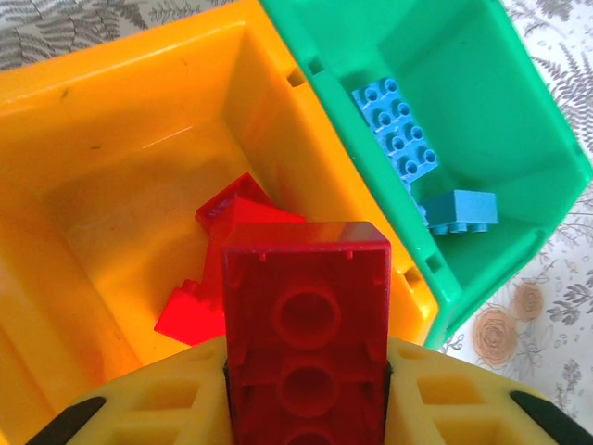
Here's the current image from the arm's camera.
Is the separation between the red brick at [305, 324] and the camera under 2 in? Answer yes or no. No
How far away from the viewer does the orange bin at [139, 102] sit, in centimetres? Roughly 14.0 cm.
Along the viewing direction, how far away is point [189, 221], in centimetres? 18.6 cm.
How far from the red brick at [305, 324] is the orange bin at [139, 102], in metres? I get 0.115 m.
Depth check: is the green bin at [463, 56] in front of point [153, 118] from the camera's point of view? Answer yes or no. No
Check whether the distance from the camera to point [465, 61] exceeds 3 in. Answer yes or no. Yes
